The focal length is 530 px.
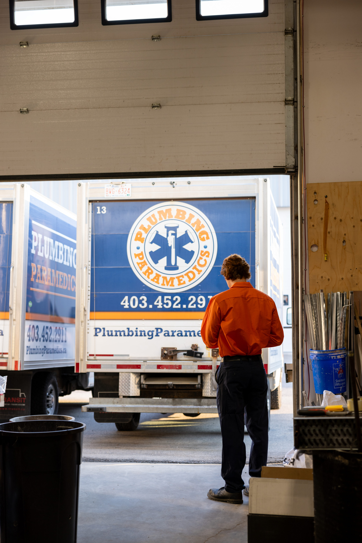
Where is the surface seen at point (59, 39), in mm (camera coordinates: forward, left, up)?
(5133, 1185, 2263)

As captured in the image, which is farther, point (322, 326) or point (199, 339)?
point (199, 339)

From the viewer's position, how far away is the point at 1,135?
5113 mm

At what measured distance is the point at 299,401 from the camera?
4.61 m

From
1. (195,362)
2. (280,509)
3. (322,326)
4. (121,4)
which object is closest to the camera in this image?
(280,509)

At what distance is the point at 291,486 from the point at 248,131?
314cm

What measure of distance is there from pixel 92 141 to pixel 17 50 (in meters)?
1.24

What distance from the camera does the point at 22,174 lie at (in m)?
5.05

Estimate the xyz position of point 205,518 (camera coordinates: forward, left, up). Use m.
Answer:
(3.98, -0.19, -1.87)

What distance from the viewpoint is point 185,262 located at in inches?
275

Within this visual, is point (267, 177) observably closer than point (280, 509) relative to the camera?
No

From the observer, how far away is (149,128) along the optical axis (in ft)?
16.1

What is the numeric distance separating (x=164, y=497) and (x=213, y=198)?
3852 mm

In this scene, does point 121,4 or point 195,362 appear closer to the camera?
point 121,4

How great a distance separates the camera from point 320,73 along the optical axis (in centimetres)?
478

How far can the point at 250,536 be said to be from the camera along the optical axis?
2865 millimetres

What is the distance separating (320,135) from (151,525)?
3523mm

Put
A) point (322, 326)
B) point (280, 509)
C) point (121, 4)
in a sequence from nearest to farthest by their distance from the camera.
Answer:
point (280, 509) < point (322, 326) < point (121, 4)

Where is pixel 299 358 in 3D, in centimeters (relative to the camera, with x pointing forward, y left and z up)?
(472, -106, -78)

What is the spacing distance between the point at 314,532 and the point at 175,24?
4.42 metres

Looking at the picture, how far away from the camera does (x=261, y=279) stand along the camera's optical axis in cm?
691

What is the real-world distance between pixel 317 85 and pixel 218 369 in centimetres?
270

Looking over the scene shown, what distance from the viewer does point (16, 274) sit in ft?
24.4
